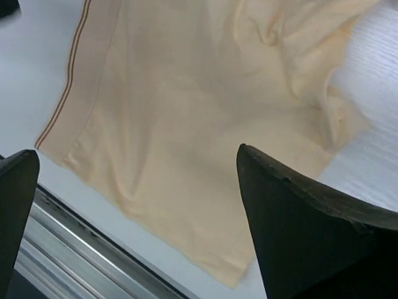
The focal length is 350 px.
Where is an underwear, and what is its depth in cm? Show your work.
Location: (217, 46)
Opposite edges: (78, 25), (345, 95)
Span in the image = √((345 - 78)² + (95 - 25)²) = 276 px
Real span ≈ 21.1 cm
Distance = focal length × real span / span in the image = 350 × 21.1 / 276 = 26.8 cm
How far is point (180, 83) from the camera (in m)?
0.269
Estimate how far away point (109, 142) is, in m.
0.305
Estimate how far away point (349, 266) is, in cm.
6.7
